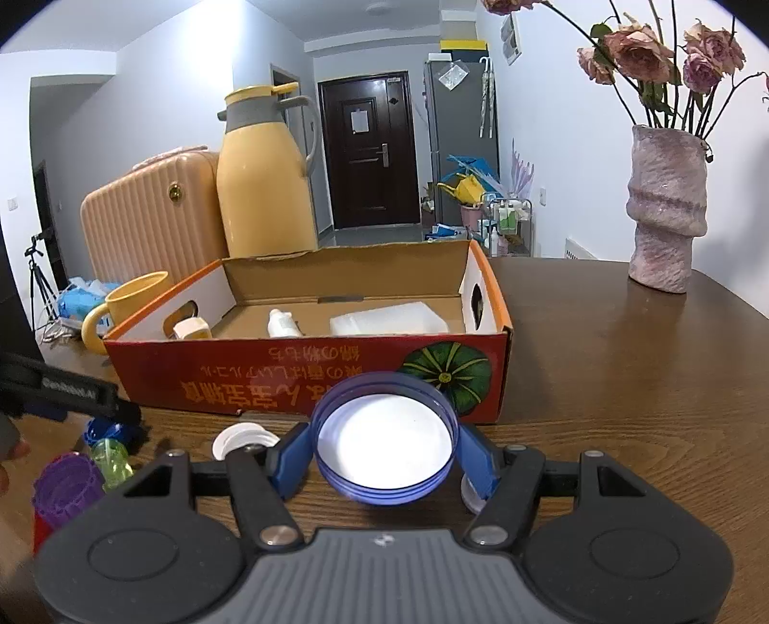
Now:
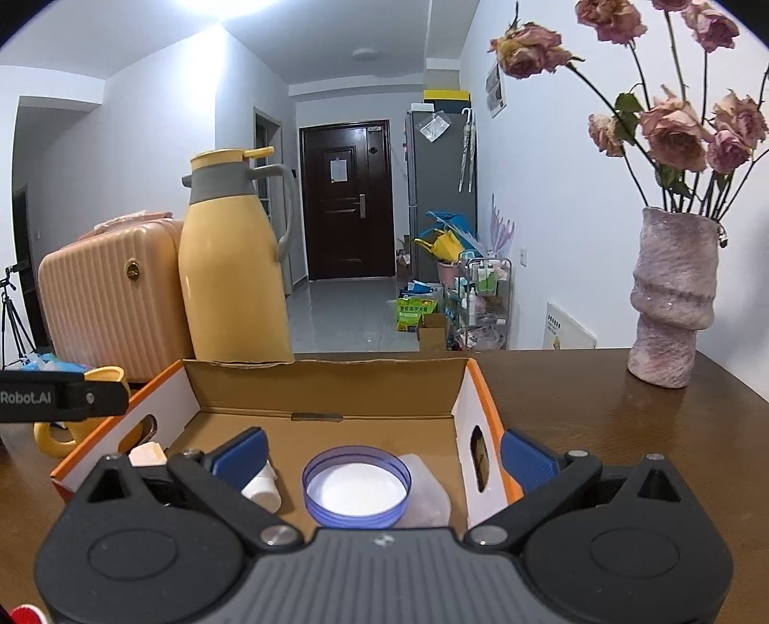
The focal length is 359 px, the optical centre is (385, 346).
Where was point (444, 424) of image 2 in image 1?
[452, 301]
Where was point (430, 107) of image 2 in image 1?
[448, 56]
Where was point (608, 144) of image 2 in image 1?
[597, 72]
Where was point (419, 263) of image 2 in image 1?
[443, 208]
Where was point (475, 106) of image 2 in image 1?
[492, 55]
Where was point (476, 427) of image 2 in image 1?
[476, 286]
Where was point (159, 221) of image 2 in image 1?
[197, 151]
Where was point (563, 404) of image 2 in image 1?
[562, 293]
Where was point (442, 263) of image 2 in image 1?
[465, 206]
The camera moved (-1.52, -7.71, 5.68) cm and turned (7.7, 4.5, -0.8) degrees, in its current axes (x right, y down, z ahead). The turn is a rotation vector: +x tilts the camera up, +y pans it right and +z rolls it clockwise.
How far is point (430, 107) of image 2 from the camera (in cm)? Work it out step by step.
In image 1: (448, 56)
Lens distortion: too large to triangulate
Depth ≈ 243.4 cm
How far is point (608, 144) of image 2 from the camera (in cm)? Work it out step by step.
In image 1: (597, 72)
Lens distortion: too large to triangulate
Depth ≈ 36.6 cm
